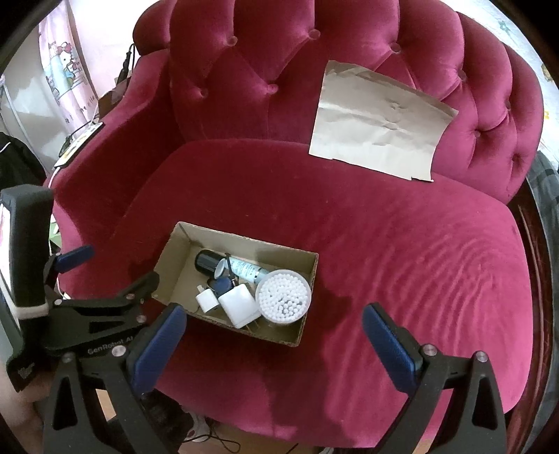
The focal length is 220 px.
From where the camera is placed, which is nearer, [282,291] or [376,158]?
[282,291]

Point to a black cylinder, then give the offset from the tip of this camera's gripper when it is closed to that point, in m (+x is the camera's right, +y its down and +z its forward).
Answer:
[206,260], offset (-0.102, -0.010, 0.169)

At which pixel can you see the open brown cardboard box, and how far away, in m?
(218, 238), 0.302 m

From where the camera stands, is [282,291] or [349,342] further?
[349,342]

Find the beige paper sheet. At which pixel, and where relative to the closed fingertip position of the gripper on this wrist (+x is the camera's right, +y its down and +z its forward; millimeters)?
(377, 122), offset (225, -301, 256)

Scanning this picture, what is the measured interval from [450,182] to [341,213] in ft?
1.14

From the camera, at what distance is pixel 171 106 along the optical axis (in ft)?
1.50

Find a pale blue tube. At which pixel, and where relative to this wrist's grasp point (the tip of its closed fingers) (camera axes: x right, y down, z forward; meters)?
(246, 269), offset (-0.043, 0.002, 0.173)

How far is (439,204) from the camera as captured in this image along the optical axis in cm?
36.8

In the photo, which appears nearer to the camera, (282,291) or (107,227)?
(282,291)

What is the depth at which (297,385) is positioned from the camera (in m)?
0.25

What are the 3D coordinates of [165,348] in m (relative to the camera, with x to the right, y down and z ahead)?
(-0.052, 0.050, 0.081)

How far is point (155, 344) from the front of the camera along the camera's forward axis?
74 mm

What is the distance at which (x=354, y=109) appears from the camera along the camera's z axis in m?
0.38

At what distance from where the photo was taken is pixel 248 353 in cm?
27.0

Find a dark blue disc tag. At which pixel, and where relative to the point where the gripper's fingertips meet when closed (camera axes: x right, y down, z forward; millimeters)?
(220, 286), offset (-81, 28, 170)

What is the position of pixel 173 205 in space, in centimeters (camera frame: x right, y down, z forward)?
(-21.3, -7.4, 40.5)

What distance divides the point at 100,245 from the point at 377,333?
51.3cm

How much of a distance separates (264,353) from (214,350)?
0.07 m

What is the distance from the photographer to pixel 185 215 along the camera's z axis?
15.32 inches

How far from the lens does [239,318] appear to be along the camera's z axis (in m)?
0.26

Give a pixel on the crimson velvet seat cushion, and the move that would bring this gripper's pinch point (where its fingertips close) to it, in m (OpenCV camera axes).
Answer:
(402, 251), offset (0.219, -0.019, 0.199)

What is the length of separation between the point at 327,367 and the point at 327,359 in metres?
0.01
